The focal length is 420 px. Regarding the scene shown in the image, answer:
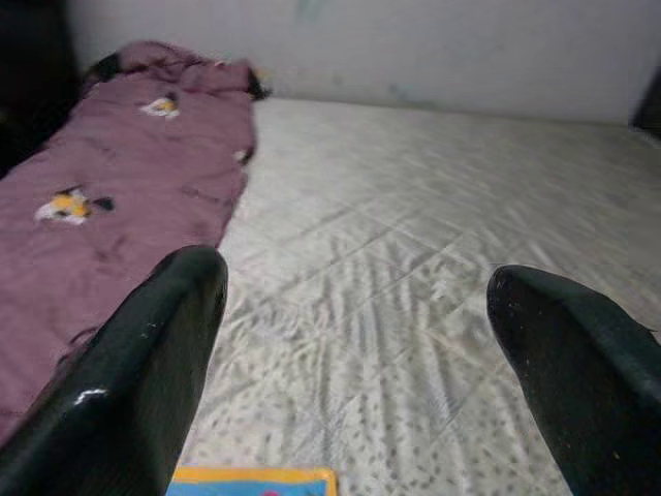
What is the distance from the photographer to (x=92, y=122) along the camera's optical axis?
0.931 meters

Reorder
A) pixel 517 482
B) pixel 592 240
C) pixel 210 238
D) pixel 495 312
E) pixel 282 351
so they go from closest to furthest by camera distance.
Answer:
pixel 495 312, pixel 517 482, pixel 282 351, pixel 210 238, pixel 592 240

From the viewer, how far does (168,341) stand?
0.068m

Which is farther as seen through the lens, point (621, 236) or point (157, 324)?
point (621, 236)

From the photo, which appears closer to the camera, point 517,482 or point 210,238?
point 517,482

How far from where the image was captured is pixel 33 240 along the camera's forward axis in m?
0.610

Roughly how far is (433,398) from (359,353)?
10.1 cm

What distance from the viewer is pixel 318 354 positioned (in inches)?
20.43

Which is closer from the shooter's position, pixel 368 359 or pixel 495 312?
pixel 495 312

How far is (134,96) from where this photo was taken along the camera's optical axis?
1.038 m

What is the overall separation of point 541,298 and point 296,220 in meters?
0.688

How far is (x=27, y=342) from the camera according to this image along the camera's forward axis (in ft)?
1.494

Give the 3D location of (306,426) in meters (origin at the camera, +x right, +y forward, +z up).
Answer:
(-0.027, 0.444, -0.186)

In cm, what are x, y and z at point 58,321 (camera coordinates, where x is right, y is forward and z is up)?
(-31.8, 48.6, -8.2)

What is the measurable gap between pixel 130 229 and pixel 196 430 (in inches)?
13.89

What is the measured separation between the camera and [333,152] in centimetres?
100.7

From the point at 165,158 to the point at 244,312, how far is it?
0.452m

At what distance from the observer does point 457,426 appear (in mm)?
456

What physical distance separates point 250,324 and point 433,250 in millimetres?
342

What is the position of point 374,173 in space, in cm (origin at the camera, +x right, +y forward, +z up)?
(9.6, 93.6, 17.5)

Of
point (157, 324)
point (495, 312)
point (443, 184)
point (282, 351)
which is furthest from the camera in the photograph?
point (443, 184)

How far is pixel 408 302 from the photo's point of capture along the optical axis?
610 mm

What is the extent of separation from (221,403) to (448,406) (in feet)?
0.837
